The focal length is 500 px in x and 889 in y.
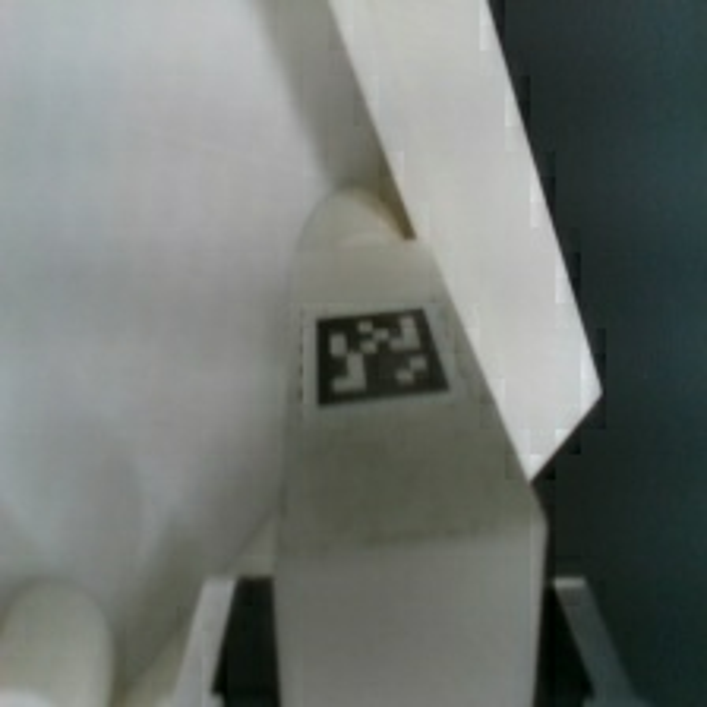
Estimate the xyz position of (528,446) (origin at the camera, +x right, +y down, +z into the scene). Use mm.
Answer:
(45, 15, 133)

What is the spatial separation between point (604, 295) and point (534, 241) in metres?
0.051

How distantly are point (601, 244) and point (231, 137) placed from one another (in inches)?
4.34

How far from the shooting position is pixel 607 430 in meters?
0.168

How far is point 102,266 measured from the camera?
0.136m

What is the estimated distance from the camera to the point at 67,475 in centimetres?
14.9

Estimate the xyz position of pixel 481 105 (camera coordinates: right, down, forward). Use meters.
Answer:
(0.027, -0.030, 0.111)

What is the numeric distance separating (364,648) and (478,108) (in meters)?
0.076

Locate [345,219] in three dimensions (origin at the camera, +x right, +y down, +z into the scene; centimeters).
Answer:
(-0.3, -1.8, 12.6)

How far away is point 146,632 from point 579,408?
13.9cm

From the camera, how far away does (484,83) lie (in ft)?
0.359

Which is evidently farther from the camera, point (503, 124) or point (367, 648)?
point (503, 124)

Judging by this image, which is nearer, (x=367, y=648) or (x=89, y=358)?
(x=367, y=648)

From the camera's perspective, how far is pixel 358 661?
0.061 m

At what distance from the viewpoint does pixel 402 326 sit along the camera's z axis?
0.089 meters

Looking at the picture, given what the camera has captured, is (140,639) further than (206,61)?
Yes

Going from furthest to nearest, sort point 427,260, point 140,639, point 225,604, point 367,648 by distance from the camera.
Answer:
point 140,639, point 427,260, point 225,604, point 367,648

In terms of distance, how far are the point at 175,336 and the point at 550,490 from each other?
0.125 meters

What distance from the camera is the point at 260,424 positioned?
0.152 metres

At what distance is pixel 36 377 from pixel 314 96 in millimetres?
90

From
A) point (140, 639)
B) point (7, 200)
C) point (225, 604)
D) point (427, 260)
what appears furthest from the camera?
point (140, 639)

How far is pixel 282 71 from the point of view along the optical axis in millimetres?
130

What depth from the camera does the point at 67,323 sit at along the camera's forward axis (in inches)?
5.46
